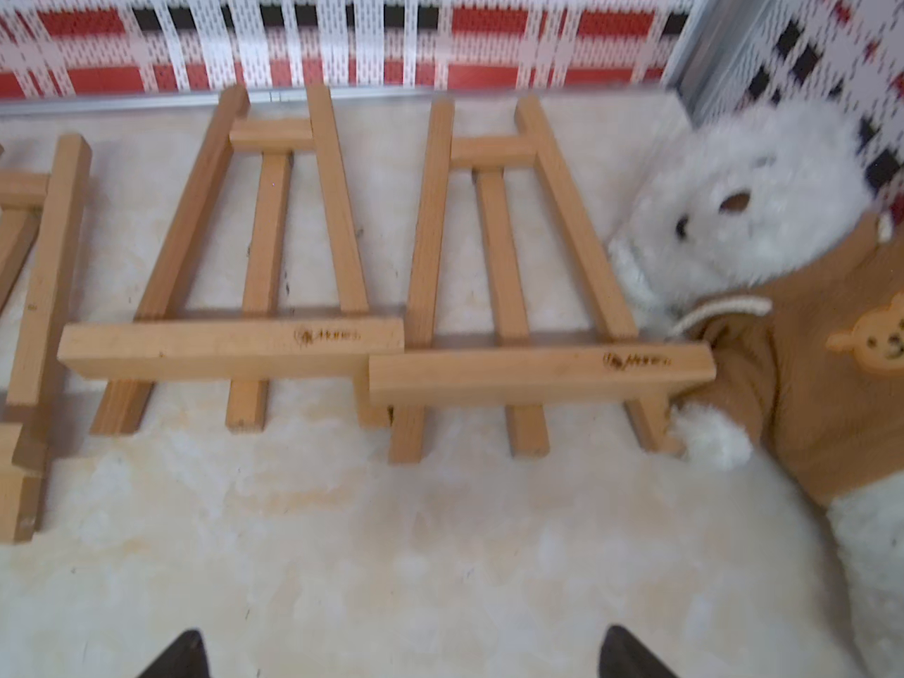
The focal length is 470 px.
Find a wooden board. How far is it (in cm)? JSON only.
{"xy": [559, 373], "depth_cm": 26.2}
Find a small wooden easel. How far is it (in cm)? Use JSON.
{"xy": [249, 350], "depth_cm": 26.2}
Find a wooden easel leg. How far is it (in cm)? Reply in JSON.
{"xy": [118, 417], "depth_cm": 27.6}
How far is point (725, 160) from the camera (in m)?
0.274
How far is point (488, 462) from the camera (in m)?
0.288
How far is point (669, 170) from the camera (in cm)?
29.9
